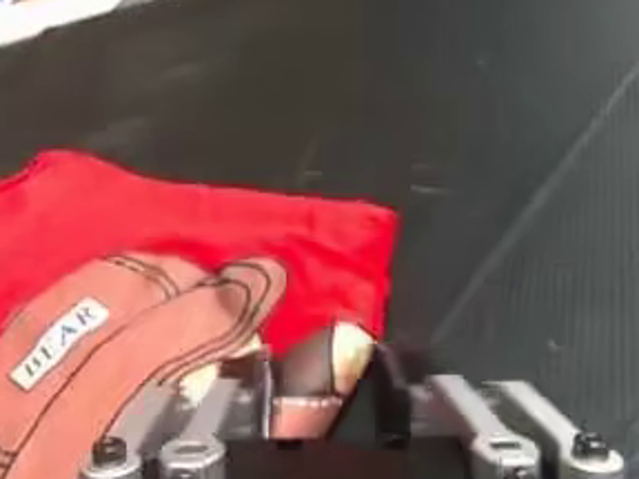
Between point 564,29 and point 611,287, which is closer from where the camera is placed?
point 611,287

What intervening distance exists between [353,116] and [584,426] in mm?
203

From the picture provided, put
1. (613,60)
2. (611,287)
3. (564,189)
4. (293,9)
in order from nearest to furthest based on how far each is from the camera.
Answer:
(611,287) → (564,189) → (613,60) → (293,9)

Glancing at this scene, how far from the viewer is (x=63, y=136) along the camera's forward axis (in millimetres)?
478

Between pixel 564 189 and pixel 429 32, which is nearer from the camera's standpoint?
pixel 564 189

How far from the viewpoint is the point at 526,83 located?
12.66 inches

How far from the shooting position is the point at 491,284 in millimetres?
242

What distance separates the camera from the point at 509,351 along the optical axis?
220 mm

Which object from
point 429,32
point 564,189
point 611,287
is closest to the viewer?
point 611,287

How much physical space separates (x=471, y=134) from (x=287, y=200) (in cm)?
8.9

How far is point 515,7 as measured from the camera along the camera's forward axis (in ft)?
1.24

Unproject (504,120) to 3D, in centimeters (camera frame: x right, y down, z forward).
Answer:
(7.7, -5.0, 30.7)

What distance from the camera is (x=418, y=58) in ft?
1.23

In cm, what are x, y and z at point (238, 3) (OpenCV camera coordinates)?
(-6.3, -18.1, 55.2)

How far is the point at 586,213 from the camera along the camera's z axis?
0.818 ft

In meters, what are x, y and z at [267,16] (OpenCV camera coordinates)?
(-0.037, -0.156, 0.505)

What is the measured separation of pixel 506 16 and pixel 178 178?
0.19 m

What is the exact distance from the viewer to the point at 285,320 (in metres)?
0.25

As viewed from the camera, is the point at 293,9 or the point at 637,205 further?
the point at 293,9

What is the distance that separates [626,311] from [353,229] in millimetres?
95

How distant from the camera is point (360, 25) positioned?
1.420 ft

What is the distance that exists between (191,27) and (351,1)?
0.474 feet

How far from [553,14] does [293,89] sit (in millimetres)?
139
